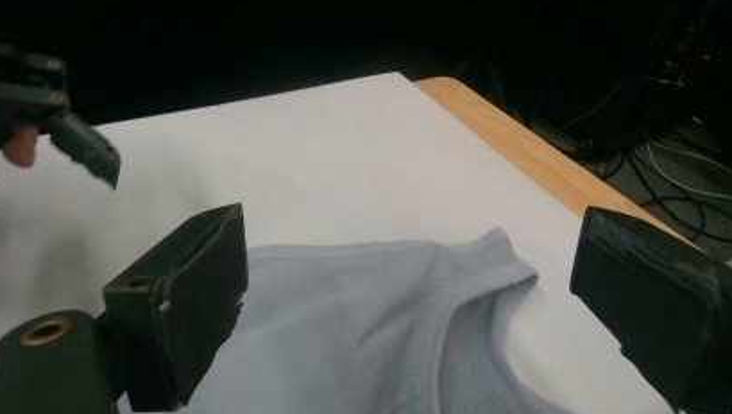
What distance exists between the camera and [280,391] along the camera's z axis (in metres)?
0.199

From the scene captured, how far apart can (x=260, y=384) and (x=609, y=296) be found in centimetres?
17.8

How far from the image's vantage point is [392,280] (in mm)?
235

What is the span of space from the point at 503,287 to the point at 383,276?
0.083 meters

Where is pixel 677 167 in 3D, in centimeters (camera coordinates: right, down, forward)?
(124.3, -15.7, 152.7)

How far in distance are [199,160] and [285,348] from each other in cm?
24.4

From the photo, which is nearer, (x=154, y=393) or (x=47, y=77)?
(x=154, y=393)

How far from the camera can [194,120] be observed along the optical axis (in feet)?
1.441

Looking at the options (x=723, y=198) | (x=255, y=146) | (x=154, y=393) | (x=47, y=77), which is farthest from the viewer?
(x=723, y=198)

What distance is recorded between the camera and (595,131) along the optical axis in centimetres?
143.7

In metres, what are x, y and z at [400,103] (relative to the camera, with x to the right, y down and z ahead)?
(0.043, -0.132, 0.492)

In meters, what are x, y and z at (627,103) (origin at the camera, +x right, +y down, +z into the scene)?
(0.900, -0.358, 1.319)

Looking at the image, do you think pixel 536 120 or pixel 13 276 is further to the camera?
pixel 536 120

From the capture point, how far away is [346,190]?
14.40 inches

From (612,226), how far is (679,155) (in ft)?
6.539

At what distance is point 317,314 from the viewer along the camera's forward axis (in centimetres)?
22.3

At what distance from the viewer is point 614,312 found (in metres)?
0.080

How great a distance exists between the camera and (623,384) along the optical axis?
0.243m

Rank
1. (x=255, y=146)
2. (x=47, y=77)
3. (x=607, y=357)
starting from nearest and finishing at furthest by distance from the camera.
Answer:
(x=47, y=77) < (x=607, y=357) < (x=255, y=146)

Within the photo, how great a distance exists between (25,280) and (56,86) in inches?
6.20

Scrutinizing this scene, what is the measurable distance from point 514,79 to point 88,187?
1.534m

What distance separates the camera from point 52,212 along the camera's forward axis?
0.324 m

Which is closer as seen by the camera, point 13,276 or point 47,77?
point 47,77
